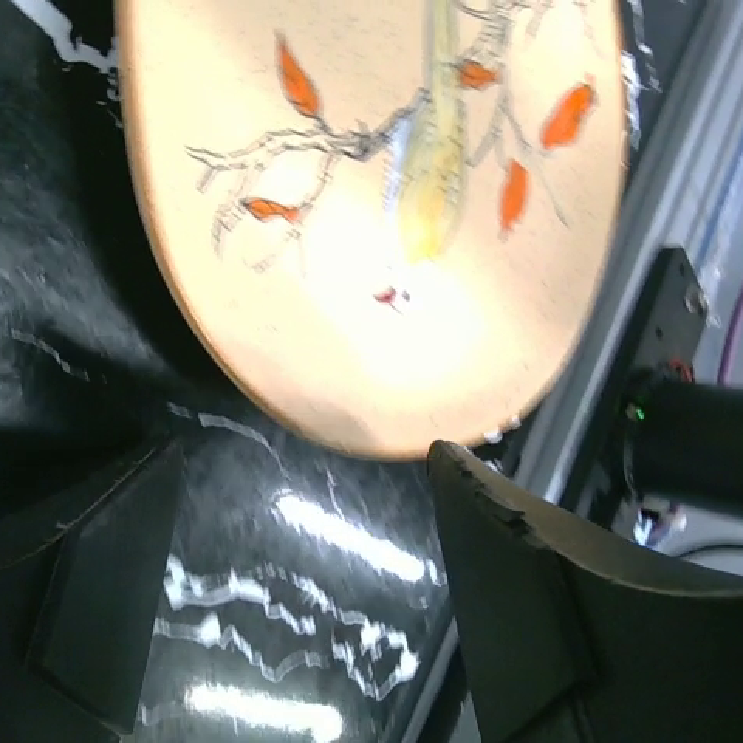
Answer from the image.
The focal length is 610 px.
gripper approach offset of the orange-tan plate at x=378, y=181 = 7.8 cm.
left or right from the gripper to the orange-tan plate = Right.
